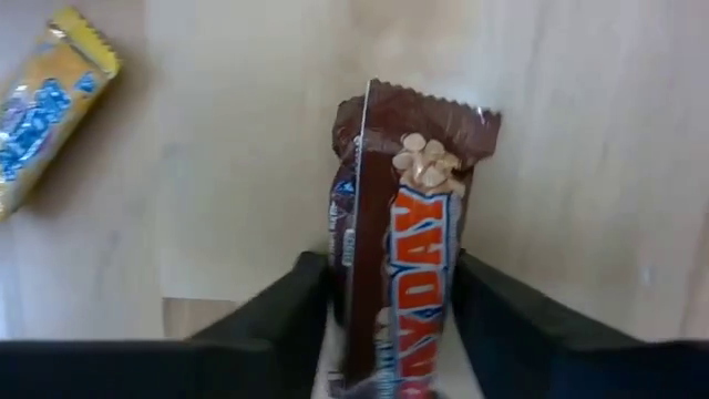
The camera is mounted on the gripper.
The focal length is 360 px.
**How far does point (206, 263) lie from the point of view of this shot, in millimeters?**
about 99 millimeters

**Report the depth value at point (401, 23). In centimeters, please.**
about 8.6 centimeters

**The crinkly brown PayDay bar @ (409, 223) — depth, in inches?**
about 3.2 inches

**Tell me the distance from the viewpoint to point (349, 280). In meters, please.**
about 0.085 meters

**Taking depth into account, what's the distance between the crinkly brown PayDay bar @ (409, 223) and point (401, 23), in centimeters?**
about 4.8 centimeters

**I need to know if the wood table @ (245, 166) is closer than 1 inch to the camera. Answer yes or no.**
no

